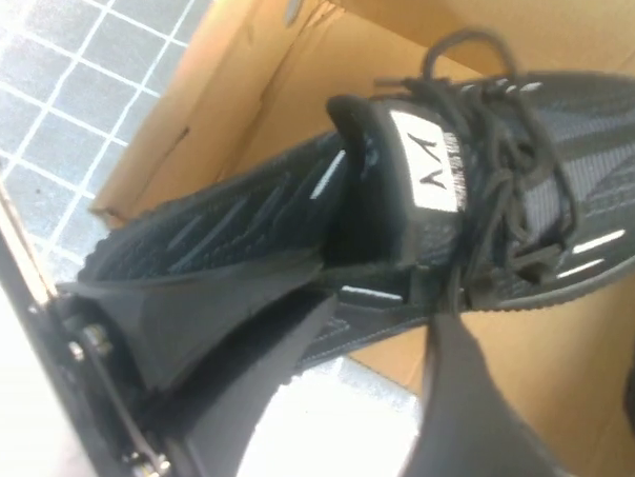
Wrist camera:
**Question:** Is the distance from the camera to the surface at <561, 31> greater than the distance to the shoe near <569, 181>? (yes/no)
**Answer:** yes

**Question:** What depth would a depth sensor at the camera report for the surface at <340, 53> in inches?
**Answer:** Looks like 15.9 inches.

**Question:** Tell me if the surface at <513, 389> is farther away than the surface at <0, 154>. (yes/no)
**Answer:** no

